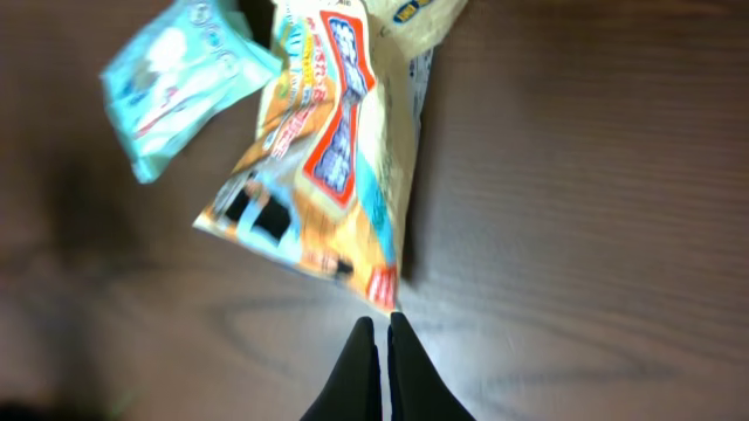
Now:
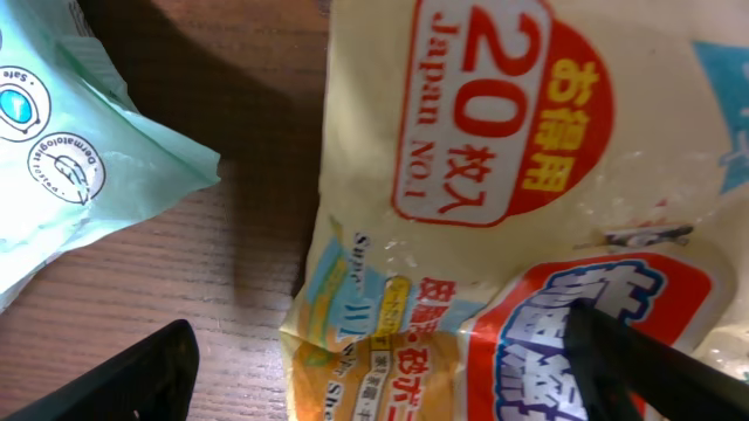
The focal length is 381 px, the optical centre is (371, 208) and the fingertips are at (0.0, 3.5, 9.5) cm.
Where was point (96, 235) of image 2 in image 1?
[237, 96]
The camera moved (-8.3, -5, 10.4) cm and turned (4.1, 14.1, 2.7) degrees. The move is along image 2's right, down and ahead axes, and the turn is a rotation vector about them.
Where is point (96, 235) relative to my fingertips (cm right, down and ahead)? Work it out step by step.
Same point in image 1: (237, 96)
Lens distortion: small
Corrected for the turn = (237, 96) rotated by (-4.1, -14.1, -2.7) degrees = (118, 122)
Parallax in y = 122 − 235 = -113 px
Pixels from centre = 122 − 208 = -86 px
Depth = (focal length × move down − pixels from centre × move ahead) / parallax = (381 × (-5) − (-86) × 10.4) / (-113) = (-1905 − (-894.4)) / (-113) = -1010.6 / (-113) = 8.9 cm
Right of the camera = (x − centre x) × depth / focal length = (96 − 371) × 8.9 / 381 = -6.4 cm
Down from the camera = (y − centre y) × depth / focal length = (235 − 208) × 8.9 / 381 = 0.6 cm
Offset = (right, down, depth) − fingertips = (-6.4, 0.6, 8.9) − (0.0, 3.5, 9.5) = (-6.4, -2.9, -0.6) cm
Is that point where the fingertips would close? no
